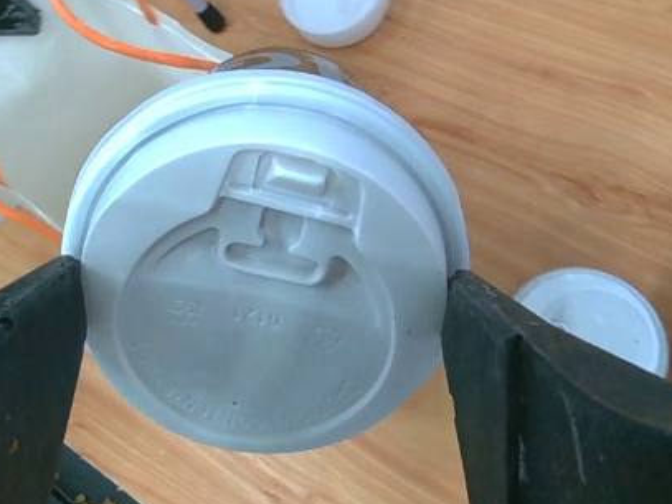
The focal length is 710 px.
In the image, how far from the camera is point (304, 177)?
12.8 cm

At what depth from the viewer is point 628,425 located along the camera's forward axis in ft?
0.228

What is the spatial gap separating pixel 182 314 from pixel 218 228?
22 millimetres

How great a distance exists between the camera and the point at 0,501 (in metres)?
0.105

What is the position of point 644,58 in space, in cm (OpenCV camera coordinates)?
(24.0, -15.1, 55.4)

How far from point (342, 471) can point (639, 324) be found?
22.6 cm

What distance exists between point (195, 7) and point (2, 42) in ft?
1.007

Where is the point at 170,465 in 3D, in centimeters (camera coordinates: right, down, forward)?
(-12.4, 15.9, 53.8)

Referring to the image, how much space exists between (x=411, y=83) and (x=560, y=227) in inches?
6.67

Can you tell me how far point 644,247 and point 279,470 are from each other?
303 millimetres

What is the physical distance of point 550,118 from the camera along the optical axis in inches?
21.89

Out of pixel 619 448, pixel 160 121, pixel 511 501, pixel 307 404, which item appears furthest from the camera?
pixel 307 404

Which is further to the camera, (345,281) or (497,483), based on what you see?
(345,281)

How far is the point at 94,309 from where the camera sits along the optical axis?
0.144 metres

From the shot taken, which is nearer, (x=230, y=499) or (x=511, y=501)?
(x=511, y=501)

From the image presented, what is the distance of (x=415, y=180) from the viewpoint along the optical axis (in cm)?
13.9

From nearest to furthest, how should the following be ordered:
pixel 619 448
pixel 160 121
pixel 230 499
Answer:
pixel 619 448 < pixel 160 121 < pixel 230 499

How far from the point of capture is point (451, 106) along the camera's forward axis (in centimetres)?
57.6

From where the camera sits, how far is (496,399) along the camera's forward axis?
10.9 cm

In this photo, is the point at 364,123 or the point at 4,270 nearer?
the point at 364,123

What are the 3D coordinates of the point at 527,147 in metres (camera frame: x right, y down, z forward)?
(0.147, -0.081, 0.553)

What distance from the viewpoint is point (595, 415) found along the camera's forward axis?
0.076 meters
